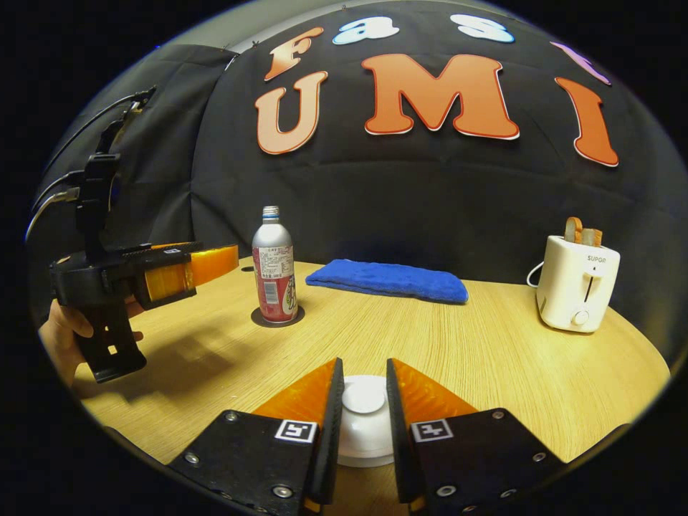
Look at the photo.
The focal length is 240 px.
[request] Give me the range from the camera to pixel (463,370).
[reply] 22.3 cm
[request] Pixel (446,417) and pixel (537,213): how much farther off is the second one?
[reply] 30.0 cm
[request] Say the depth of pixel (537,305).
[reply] 34.5 cm
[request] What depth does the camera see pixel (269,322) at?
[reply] 36.9 cm
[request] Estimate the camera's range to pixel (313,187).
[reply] 62.4 cm
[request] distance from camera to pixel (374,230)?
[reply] 58.8 cm
